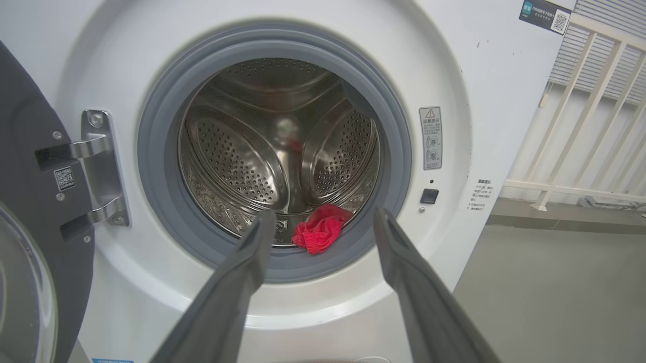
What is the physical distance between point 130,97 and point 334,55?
0.21 m

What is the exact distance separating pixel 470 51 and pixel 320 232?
1.020 feet

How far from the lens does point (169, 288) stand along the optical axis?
34.2 centimetres

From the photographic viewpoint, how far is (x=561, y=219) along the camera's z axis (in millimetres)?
1288

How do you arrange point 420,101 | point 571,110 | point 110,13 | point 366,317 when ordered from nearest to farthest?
point 110,13 → point 420,101 → point 366,317 → point 571,110

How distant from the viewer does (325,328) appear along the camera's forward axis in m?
0.39

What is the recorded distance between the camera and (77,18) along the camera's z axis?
0.20m

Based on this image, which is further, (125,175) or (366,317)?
(366,317)

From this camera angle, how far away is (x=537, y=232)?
1.27 metres

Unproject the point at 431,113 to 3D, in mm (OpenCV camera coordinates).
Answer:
(131, -76, 291)

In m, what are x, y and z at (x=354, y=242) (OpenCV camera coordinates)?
(0.047, 0.096, 0.358)

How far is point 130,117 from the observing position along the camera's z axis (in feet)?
0.83

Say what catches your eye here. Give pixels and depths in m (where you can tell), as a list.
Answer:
- door hinge (98, 166): 0.258 m
- grey ring (336, 261)

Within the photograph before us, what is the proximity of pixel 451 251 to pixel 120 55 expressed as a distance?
0.47 meters

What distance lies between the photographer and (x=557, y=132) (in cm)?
123.8

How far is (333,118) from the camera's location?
1.865 ft

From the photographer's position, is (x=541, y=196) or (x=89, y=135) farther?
(x=541, y=196)

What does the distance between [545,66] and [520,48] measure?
0.04m
